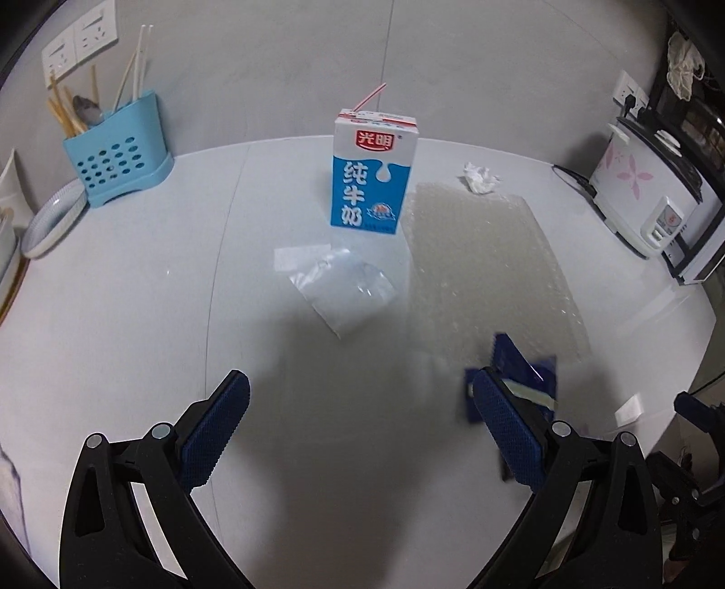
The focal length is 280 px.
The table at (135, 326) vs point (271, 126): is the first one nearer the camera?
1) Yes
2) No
1) Yes
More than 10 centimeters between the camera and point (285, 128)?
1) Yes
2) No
1) Yes
